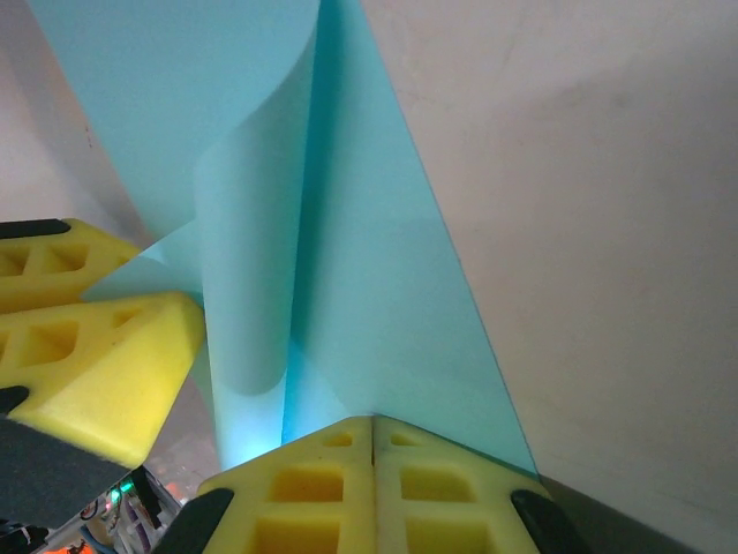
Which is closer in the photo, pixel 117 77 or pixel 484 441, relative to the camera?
pixel 484 441

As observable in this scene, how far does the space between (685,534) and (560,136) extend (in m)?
0.05

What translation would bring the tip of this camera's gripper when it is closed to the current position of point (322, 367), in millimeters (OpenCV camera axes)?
(-11, -14, 3)

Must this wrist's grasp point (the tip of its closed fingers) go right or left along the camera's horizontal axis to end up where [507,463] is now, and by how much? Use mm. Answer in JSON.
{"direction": "right", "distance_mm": 21}

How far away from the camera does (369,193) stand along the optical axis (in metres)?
0.07

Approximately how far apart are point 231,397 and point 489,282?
7.0cm

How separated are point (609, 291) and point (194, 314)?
0.09 metres

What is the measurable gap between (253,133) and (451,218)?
0.03 meters

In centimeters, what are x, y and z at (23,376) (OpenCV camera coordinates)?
(-6.6, 1.9, 8.7)

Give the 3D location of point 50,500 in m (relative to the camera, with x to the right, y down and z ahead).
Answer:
(-0.072, 0.050, 0.101)

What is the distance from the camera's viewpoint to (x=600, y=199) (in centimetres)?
4.7

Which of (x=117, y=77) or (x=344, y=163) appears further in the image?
(x=117, y=77)

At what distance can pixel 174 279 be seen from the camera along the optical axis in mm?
110

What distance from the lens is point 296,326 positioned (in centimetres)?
9.7

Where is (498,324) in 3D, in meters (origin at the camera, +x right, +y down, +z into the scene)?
(0.018, 0.007, 0.062)

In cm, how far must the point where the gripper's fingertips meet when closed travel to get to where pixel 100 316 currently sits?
6.5

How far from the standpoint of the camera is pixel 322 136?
0.07 meters

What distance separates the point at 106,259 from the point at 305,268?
60 millimetres

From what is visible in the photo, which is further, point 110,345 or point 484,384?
point 110,345

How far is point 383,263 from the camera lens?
72 mm

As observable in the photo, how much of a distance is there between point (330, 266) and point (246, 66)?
0.119 feet

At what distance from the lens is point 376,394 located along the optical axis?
87mm

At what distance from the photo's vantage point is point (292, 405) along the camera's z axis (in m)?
0.12

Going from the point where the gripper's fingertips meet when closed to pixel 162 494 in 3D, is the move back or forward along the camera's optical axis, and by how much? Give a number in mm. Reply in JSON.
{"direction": "forward", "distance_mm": 238}

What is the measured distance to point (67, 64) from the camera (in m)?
0.13
